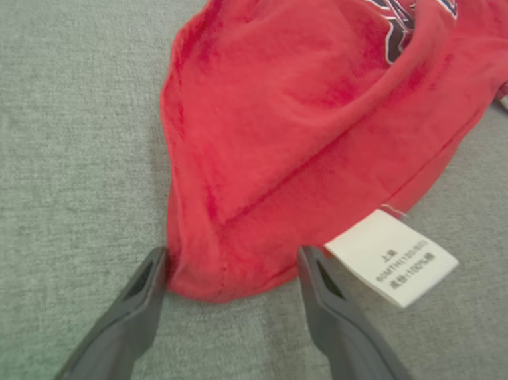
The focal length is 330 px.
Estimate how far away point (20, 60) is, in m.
0.126
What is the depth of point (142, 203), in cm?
10.4
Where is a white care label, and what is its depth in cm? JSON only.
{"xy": [392, 258], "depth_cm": 9.7}
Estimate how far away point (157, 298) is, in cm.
8.6
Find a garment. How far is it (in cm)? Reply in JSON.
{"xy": [331, 90], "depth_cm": 14.4}
